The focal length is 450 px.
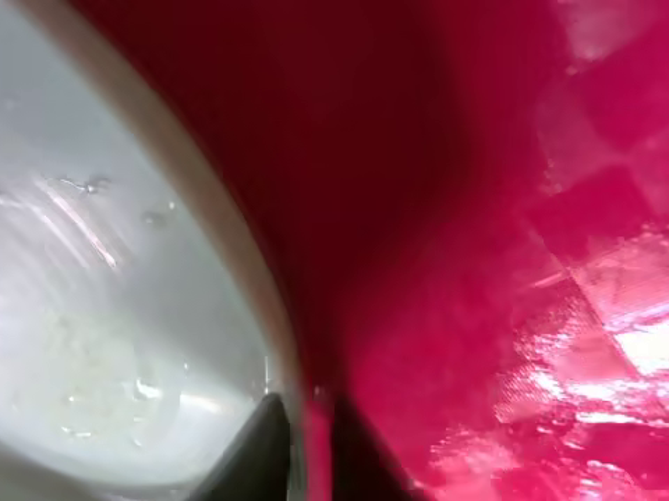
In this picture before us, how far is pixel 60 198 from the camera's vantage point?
95 mm

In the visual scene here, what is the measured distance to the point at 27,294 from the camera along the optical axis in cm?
11.5

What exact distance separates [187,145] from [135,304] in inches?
1.84

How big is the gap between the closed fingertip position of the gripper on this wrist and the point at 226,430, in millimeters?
36

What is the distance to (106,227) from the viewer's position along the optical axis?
9.6 cm

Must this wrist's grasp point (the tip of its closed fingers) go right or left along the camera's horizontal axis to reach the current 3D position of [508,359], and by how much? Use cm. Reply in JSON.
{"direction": "right", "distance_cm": 3.7}

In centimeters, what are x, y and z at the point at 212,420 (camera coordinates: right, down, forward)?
(-3.3, 4.6, 12.0)

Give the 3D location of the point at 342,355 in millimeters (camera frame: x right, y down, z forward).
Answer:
(1, 22, 94)

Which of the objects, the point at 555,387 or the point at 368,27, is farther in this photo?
the point at 555,387

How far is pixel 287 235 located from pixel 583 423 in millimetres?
64

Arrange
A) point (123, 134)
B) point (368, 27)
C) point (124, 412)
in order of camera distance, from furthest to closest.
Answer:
point (124, 412)
point (123, 134)
point (368, 27)

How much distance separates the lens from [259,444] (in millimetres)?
69

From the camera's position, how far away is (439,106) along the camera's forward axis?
0.064m

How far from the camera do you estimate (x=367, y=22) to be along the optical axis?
0.200 ft

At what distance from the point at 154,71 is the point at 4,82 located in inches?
1.44

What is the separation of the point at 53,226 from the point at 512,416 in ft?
0.349

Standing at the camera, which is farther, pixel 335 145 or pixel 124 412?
pixel 124 412

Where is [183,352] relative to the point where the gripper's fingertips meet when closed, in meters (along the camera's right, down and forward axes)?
(-0.031, -0.009, 0.014)

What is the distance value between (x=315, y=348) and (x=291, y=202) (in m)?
0.033

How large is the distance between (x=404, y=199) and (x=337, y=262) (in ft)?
0.058

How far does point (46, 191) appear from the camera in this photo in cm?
9.5

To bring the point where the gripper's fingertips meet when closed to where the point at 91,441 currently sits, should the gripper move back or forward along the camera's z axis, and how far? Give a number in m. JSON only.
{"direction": "forward", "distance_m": 0.045}

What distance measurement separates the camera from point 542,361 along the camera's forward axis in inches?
3.20

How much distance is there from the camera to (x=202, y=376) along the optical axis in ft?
0.365

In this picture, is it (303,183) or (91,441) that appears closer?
(303,183)

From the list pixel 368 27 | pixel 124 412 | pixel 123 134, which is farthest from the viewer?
pixel 124 412

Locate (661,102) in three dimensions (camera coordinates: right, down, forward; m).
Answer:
(0.040, -0.018, 0.057)
